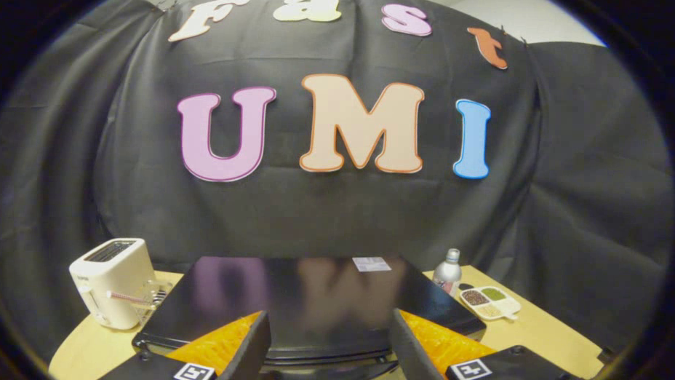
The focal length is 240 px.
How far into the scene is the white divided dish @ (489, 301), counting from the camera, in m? Approx. 0.44 m.
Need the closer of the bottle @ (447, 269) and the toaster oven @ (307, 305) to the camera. The toaster oven.
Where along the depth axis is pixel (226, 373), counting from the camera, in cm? Approx. 6 cm.
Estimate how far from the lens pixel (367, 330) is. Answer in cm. Approx. 17 cm.
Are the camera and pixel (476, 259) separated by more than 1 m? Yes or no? No.
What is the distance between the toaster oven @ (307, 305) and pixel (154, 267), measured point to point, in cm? Approx. 71 cm.
